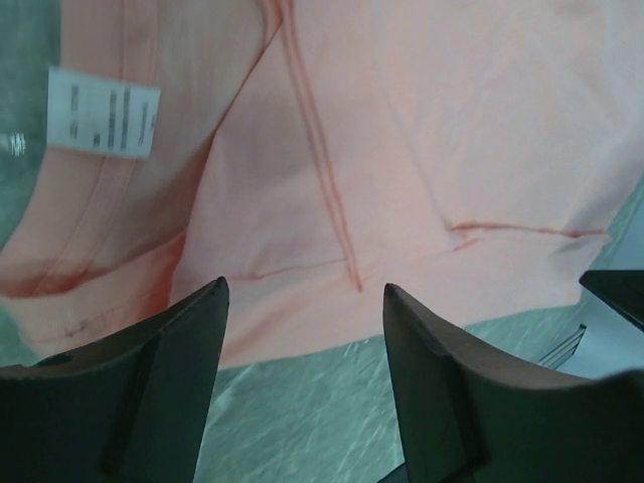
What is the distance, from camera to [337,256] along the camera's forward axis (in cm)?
24.8

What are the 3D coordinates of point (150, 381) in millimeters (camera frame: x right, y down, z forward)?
(-36, 29, 83)

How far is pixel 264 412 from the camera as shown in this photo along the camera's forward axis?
0.28 meters

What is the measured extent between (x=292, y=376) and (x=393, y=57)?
21.1 centimetres

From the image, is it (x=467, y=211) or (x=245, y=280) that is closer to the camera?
(x=245, y=280)

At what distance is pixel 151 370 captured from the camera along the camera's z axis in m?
0.08

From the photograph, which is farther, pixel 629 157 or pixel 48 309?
pixel 629 157

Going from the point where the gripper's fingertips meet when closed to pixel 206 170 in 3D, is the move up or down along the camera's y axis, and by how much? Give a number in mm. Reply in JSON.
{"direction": "up", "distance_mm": 50}

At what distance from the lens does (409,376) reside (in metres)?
0.11

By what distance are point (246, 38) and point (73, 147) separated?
0.254ft

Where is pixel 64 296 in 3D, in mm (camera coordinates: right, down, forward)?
(-105, 21, 160)

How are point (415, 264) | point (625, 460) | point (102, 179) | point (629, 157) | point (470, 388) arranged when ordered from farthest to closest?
point (629, 157), point (415, 264), point (102, 179), point (470, 388), point (625, 460)

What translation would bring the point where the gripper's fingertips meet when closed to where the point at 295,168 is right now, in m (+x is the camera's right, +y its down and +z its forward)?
(-0.007, -0.056, 0.050)

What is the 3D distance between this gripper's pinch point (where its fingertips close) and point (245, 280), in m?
0.07

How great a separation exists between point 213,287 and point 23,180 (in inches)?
2.98

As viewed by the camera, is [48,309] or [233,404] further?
[233,404]

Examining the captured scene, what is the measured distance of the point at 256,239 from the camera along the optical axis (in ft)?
0.67

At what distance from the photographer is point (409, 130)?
23.6 cm

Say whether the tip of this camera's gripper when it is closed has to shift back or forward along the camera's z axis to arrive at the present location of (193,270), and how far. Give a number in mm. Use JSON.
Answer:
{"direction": "forward", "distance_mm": 41}

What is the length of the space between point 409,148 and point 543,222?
257 mm

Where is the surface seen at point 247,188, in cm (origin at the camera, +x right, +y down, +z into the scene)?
(-3.5, -2.6, 18.8)

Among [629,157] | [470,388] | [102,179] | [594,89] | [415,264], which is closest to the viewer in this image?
[470,388]

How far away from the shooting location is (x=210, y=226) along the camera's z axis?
18.6 centimetres

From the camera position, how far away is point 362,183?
0.764ft

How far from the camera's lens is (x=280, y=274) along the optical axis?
8.87 inches

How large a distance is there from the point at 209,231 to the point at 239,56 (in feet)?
0.26
